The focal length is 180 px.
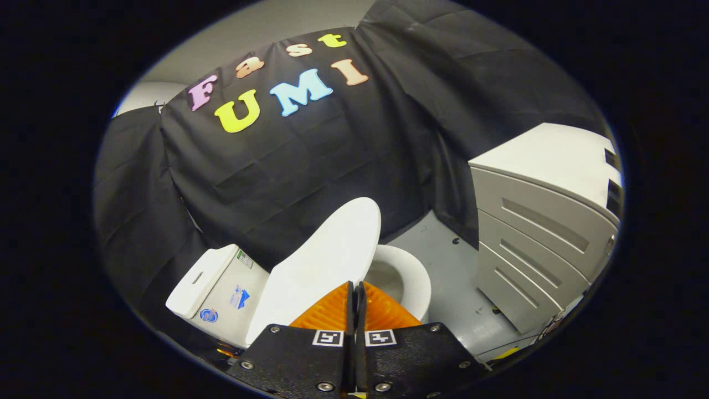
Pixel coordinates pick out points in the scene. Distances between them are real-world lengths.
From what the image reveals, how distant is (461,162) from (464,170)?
0.057 m

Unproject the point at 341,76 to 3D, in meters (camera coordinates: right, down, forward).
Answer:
(-0.121, -0.995, 0.898)

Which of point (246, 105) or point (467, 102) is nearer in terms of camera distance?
point (467, 102)

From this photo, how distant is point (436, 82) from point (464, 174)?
0.588 metres

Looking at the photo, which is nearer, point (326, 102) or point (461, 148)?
point (461, 148)

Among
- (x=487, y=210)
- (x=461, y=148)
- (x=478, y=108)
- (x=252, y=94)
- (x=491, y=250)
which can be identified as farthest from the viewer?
(x=252, y=94)

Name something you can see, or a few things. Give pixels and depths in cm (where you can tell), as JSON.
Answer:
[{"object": "toilet tank", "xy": [219, 288], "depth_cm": 29.4}, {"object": "pale drawer cabinet", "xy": [532, 221]}, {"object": "toilet lid", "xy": [327, 255]}, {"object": "black cloth wall", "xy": [288, 166], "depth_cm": 98.6}]

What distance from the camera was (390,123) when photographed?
102.4cm

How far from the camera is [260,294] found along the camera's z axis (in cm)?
40.7

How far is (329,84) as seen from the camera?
2.989 feet

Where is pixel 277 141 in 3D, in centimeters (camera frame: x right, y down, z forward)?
(-49.4, -45.1, 95.0)

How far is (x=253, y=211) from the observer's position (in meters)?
0.975

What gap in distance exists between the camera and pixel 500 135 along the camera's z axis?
54.9cm

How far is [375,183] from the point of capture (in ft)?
3.639

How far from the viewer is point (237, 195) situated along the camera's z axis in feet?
3.044

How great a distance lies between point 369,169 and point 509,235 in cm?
90.8

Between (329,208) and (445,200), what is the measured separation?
71.9 centimetres

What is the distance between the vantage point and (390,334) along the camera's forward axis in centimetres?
6.3
